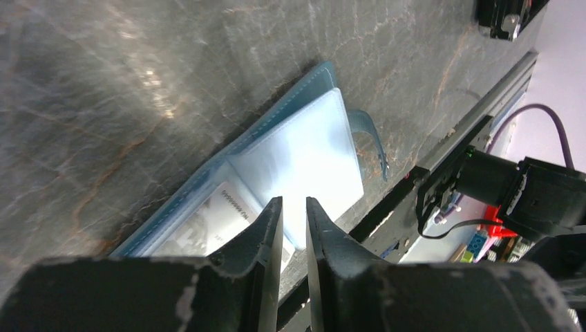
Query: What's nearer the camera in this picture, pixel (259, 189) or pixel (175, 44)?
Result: Pixel (175, 44).
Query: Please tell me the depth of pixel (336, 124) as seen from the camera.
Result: 0.162 meters.
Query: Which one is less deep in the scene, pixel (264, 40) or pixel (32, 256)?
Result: Pixel (32, 256).
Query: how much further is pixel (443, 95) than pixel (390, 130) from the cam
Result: 0.050 meters.
